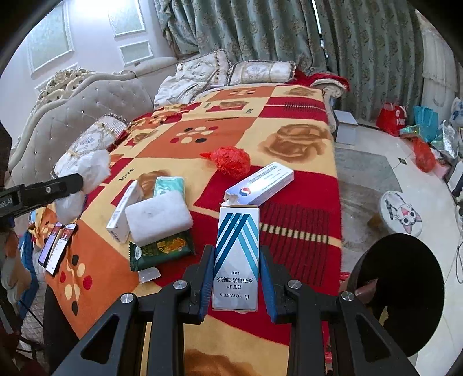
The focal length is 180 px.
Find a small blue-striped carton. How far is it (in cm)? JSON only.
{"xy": [236, 254], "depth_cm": 10.8}
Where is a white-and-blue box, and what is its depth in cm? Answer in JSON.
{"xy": [262, 183], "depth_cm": 27.5}
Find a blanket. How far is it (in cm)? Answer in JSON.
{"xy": [289, 144], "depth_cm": 37.4}
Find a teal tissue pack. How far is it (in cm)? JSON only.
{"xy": [169, 185], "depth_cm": 30.2}
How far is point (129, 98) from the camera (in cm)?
117.4
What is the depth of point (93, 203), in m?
0.389
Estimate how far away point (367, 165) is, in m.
0.964
